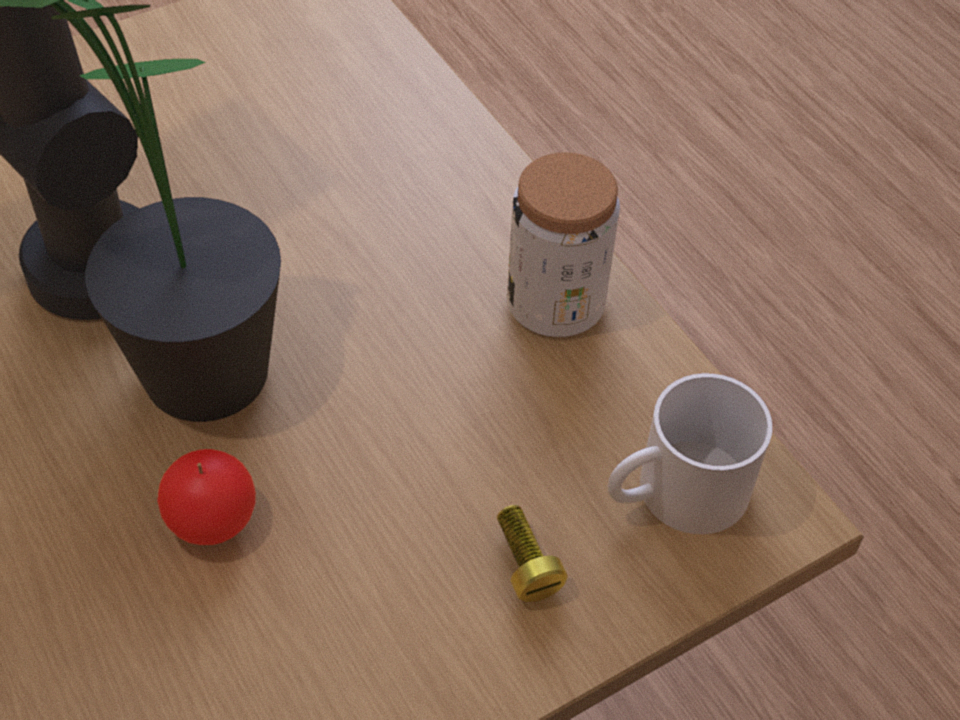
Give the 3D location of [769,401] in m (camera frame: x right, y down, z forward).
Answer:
(0.426, 0.061, 2.050)

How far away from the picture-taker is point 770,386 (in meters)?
2.067

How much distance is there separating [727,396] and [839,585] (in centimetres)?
94.8

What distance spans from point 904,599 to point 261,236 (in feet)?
3.875

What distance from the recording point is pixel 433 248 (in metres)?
1.181

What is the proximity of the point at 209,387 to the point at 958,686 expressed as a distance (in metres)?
1.180

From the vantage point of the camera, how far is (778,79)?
249.1cm

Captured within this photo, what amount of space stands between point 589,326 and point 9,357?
460 millimetres

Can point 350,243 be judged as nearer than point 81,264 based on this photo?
No

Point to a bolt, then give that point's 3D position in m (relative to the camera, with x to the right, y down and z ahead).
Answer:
[530, 559], at (0.035, 0.139, 0.968)

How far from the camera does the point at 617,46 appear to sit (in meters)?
2.535

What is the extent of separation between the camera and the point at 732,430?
1.032 m

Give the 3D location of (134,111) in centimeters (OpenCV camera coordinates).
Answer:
(-21.8, -15.7, 88.0)

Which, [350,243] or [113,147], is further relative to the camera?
[350,243]

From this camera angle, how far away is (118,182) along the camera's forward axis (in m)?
1.043

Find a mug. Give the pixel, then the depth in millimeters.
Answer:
[702, 435], 1054 millimeters

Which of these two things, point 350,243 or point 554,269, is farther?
point 350,243

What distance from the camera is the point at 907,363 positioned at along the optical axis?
2.101m

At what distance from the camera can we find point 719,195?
230.8 cm
